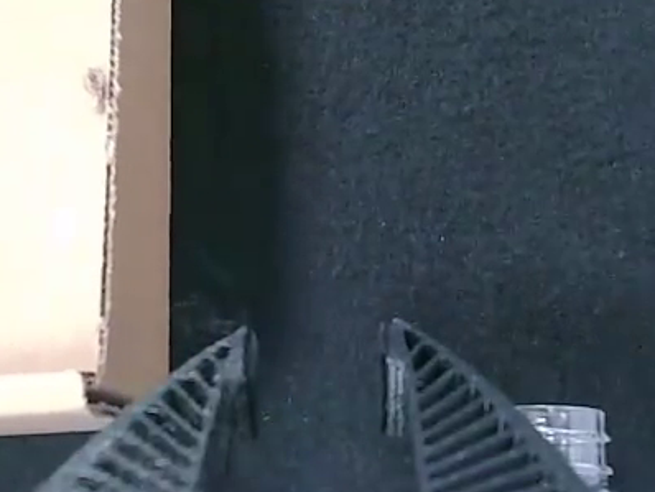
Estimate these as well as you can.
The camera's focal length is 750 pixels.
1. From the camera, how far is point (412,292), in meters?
0.179
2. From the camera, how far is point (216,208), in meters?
0.188
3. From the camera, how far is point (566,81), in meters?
0.189
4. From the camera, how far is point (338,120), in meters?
0.192
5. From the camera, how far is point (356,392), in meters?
0.175
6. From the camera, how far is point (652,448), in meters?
0.165
